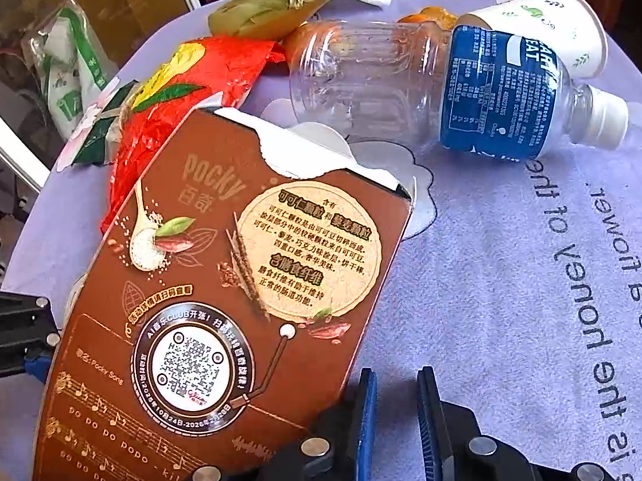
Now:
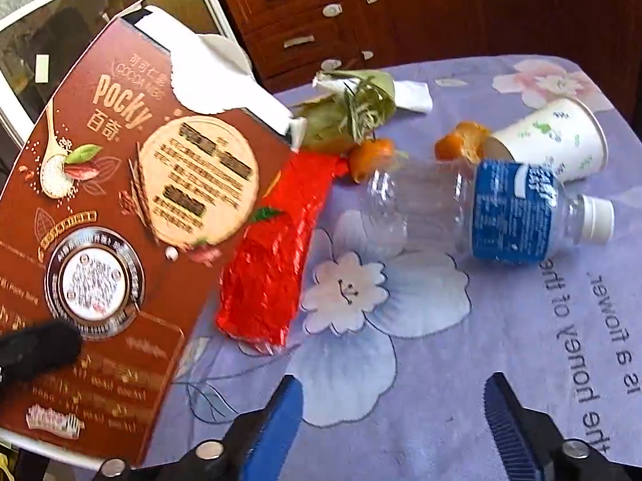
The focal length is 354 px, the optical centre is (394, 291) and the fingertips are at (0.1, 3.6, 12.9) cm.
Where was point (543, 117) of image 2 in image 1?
[532, 2]
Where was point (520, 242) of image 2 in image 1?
[511, 124]
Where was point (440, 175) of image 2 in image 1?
[402, 36]
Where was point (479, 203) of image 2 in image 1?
[456, 68]
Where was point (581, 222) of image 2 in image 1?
[587, 114]
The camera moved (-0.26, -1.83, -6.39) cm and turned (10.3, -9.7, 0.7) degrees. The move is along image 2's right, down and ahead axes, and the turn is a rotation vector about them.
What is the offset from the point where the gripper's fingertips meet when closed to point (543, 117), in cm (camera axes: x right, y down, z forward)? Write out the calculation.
Match in image 1: (532, 2)
Lens distortion: too large to triangulate
Estimated depth ≈ 22.4 cm
Right of the camera ≈ 11.1 cm
Down from the camera ≈ -13.0 cm
From the fingertips = (right, down, depth) - fingertips = (11.1, -13.0, 22.4) - (0.1, 3.6, 12.9) = (11.0, -16.6, 9.5) cm
Between the fingers? no
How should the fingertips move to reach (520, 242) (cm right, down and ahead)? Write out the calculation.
Match in image 1: (511, 124)
Lens distortion: too large to triangulate
Estimated depth ≈ 19.1 cm
Right of the camera ≈ 7.2 cm
Down from the camera ≈ -2.8 cm
From the fingertips = (right, down, depth) - fingertips = (7.2, -2.8, 19.1) - (0.1, 3.6, 12.9) = (7.1, -6.4, 6.2) cm
Between the fingers? no
